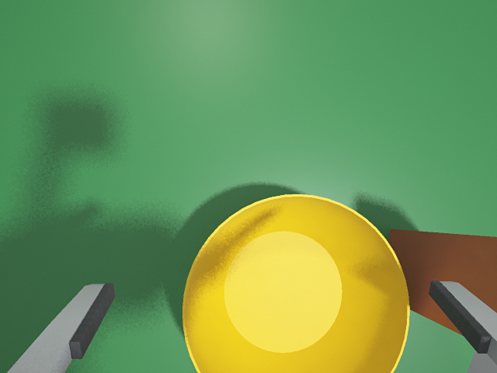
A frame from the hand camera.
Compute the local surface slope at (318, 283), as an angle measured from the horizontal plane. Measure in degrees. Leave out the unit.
0
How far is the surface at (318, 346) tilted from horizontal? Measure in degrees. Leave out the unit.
51
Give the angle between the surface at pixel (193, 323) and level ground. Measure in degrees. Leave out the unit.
73
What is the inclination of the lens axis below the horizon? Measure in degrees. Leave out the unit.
84
